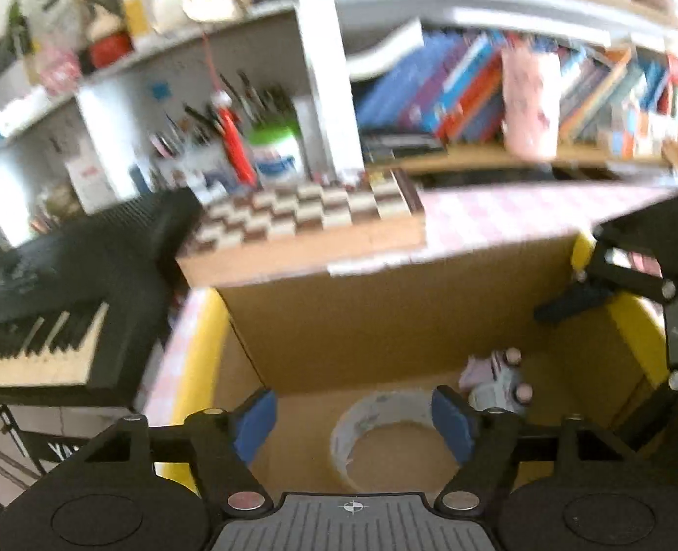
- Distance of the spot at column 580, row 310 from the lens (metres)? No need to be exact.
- Approximately 0.16 m.
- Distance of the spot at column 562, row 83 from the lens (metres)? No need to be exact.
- Approximately 0.46 m.
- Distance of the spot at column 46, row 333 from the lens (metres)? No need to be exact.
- Approximately 0.39 m.
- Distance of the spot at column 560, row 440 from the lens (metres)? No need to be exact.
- Approximately 0.07 m.
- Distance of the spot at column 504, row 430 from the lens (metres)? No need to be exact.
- Approximately 0.08 m.
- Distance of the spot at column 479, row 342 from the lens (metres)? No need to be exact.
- Approximately 0.24 m.
